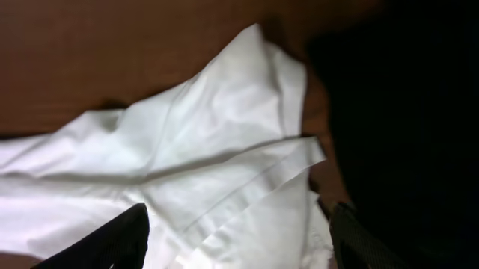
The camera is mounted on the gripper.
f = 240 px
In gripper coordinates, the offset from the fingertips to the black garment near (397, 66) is 15 centimetres to the right, 4 centimetres up and 16 centimetres forward.
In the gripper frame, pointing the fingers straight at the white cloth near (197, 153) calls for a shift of 4 centimetres to the left and 6 centimetres down.
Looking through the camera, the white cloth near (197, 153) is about 26 centimetres away.
